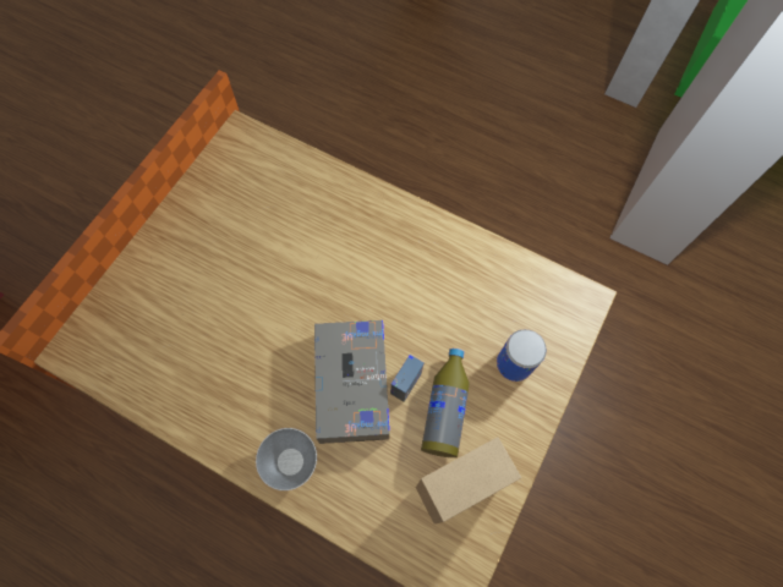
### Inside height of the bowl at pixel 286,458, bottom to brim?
5.0 centimetres

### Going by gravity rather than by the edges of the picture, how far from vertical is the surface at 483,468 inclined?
90 deg

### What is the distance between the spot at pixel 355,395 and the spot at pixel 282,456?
18.2 centimetres

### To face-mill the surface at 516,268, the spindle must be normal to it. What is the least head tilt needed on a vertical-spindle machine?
0 deg

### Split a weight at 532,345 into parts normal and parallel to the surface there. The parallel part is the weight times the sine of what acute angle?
0 deg

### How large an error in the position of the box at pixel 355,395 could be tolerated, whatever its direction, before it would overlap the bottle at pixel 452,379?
6.0 centimetres

